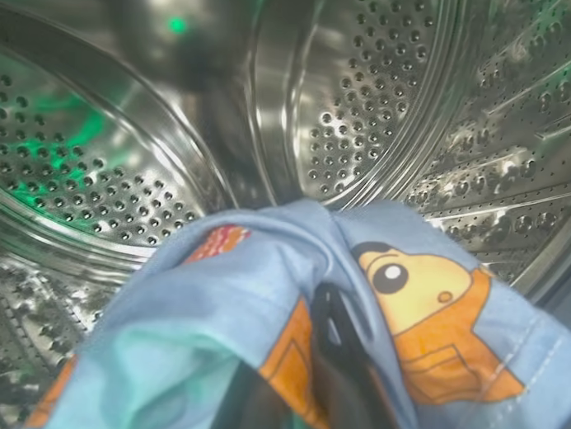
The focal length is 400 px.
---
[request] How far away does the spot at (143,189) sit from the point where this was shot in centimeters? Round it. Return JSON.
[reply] {"value_cm": 41}
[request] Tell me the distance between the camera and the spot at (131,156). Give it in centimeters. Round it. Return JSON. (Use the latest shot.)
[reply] {"value_cm": 39}
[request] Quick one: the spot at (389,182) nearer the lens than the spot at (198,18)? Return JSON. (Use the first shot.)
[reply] {"value": false}
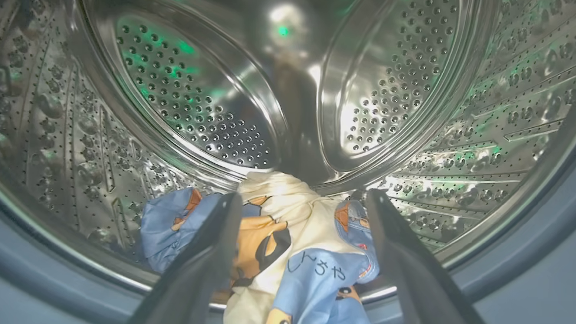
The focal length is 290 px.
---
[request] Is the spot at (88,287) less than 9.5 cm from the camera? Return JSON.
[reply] {"value": false}
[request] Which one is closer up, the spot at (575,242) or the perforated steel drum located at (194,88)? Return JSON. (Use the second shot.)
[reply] {"value": "spot at (575,242)"}
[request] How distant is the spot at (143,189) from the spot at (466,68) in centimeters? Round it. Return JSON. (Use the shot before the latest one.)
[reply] {"value_cm": 33}
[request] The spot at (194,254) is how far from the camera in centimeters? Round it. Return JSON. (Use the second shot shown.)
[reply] {"value_cm": 8}
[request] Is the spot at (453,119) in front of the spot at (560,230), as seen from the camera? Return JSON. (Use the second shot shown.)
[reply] {"value": false}
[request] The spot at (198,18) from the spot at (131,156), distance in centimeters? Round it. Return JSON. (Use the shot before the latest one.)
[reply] {"value_cm": 14}
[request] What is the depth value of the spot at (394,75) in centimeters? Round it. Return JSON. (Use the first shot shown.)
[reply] {"value_cm": 41}
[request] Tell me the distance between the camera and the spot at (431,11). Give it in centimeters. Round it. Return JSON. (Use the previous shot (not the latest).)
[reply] {"value_cm": 39}
